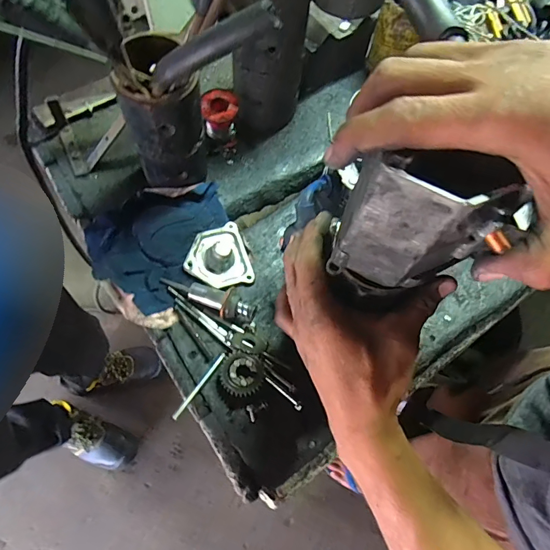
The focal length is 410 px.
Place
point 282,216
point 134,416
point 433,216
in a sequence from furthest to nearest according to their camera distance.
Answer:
point 134,416, point 282,216, point 433,216

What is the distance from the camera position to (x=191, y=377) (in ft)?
1.44

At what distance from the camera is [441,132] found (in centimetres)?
18.1

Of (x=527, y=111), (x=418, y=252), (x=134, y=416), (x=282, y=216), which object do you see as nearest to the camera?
(x=527, y=111)

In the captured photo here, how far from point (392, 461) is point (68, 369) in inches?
32.28

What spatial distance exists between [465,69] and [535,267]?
97 mm

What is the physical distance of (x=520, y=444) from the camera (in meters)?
0.40

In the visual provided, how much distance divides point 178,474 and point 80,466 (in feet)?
0.88

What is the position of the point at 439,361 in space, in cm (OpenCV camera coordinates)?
(19.9, 10.5, 49.5)

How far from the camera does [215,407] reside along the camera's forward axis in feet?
1.41

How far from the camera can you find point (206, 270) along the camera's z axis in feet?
1.58

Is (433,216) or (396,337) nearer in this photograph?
(433,216)

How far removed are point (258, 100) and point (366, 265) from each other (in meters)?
0.34

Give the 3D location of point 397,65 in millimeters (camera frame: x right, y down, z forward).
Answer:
(59, -101, 198)

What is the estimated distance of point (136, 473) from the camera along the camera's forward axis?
1145 millimetres

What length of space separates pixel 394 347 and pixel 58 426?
3.359 feet

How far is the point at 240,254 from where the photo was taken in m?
0.50

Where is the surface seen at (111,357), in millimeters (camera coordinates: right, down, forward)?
(-460, 232, 1153)

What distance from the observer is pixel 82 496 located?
1.12 m

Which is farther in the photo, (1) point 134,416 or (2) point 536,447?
(1) point 134,416

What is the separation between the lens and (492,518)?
42.4 cm

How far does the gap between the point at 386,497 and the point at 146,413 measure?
1.14 metres
